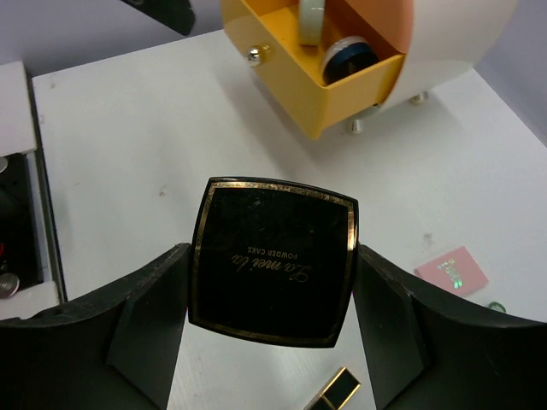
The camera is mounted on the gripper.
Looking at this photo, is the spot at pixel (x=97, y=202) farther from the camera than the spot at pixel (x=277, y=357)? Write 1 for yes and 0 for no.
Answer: 1
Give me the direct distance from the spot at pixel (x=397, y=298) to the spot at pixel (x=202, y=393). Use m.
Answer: 0.330
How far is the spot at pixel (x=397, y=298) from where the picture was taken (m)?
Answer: 0.090
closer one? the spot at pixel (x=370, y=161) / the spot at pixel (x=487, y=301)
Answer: spot at pixel (x=487, y=301)
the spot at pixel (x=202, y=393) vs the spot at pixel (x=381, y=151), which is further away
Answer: spot at pixel (x=381, y=151)
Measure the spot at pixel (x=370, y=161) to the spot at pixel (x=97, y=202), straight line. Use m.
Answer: 0.379
